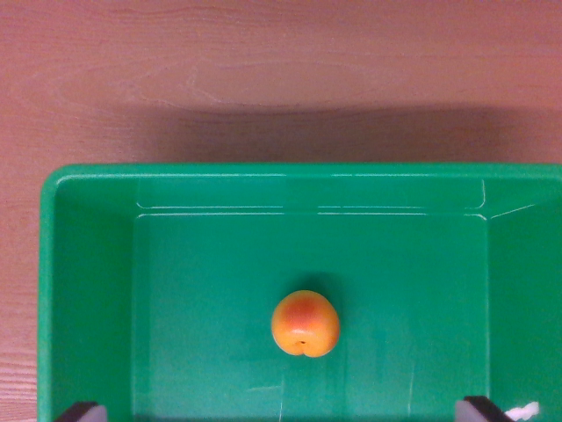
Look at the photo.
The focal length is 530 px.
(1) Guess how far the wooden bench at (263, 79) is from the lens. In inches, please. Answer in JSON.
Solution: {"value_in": 20.9}
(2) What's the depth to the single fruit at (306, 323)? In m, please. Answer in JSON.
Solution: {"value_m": 0.464}
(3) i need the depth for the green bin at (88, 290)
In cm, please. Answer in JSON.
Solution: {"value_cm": 44.9}
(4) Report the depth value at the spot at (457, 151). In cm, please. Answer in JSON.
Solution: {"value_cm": 52.2}
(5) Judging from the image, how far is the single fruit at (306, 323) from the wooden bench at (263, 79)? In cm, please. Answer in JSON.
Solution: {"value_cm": 24.0}
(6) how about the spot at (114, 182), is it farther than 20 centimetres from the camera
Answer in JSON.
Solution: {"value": true}
